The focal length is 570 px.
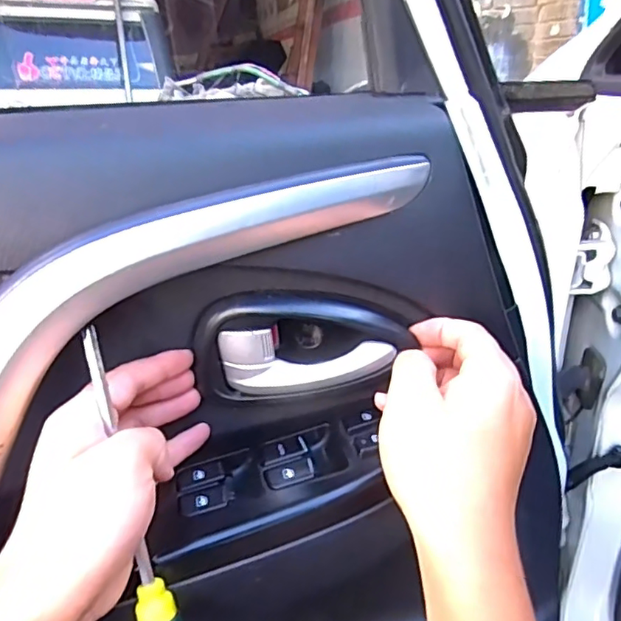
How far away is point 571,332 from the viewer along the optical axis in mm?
630

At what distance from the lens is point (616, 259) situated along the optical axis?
1.765 ft

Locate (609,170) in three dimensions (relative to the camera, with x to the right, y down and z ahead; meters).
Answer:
(0.283, -0.132, 0.535)

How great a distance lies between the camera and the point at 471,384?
11.39 inches

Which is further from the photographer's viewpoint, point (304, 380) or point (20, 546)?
point (304, 380)

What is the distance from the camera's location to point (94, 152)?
0.291 metres

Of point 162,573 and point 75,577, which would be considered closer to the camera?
point 75,577

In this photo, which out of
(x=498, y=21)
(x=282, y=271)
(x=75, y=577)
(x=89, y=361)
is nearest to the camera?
(x=75, y=577)

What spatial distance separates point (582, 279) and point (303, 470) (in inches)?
13.87

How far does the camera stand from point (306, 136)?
321 millimetres

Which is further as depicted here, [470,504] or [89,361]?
[89,361]

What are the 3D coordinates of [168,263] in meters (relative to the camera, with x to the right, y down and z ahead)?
(-0.072, -0.024, 0.287)

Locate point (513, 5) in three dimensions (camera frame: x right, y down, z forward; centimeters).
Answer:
(79.7, -119.6, 221.7)

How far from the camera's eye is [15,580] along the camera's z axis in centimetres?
25.2

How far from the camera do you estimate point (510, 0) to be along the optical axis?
2.208 meters

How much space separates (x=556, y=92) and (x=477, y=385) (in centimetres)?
24.6

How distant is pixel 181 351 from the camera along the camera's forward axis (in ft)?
1.142

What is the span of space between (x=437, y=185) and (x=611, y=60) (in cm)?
40.1

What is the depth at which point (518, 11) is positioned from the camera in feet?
7.321

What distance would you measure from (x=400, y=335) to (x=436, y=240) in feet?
0.217

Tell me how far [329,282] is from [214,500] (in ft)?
0.481

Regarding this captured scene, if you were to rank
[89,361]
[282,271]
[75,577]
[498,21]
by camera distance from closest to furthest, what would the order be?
[75,577]
[89,361]
[282,271]
[498,21]

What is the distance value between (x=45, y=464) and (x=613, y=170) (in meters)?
0.530
